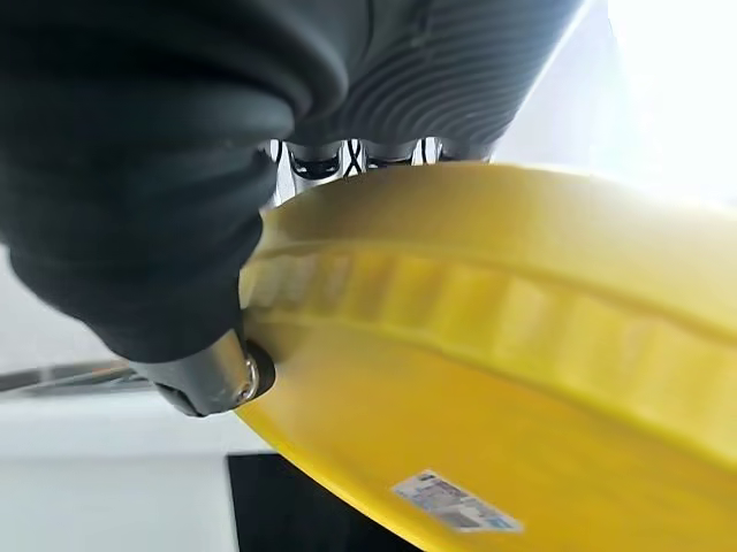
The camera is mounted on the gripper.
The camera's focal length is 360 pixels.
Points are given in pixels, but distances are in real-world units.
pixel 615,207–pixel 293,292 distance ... 6.9 cm
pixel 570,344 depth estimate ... 6.1 cm
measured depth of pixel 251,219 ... 6.6 cm
